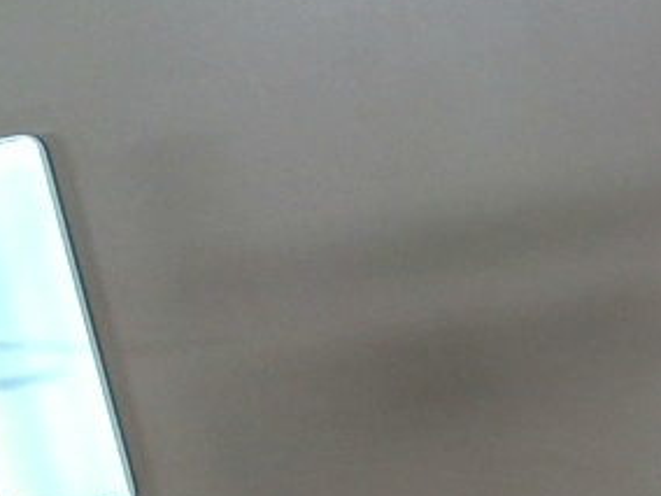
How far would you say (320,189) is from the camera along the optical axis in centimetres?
54.2

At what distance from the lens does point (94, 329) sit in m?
0.580

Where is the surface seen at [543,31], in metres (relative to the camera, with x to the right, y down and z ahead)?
(0.122, -0.125, 0.502)

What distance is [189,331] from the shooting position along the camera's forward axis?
57.3 centimetres

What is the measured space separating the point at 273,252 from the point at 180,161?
7.6 cm

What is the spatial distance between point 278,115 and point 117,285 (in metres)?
0.143

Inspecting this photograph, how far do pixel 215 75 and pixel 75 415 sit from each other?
0.227m

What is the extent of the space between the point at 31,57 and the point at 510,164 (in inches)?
11.27

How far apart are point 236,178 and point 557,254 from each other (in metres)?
0.196

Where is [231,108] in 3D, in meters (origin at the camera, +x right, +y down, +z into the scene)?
(-0.056, -0.082, 0.539)

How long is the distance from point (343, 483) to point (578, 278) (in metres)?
0.196

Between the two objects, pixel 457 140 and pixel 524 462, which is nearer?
pixel 457 140

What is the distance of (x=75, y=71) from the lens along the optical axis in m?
0.547

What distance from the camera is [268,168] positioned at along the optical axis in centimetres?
54.3

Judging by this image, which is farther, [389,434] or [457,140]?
[389,434]

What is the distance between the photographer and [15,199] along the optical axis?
0.564 metres

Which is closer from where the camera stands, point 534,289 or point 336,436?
point 534,289

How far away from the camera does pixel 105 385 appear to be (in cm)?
58.5

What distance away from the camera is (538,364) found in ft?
1.793

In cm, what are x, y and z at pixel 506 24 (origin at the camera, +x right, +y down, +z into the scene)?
(10.1, -12.9, 50.4)

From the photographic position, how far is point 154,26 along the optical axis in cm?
53.5
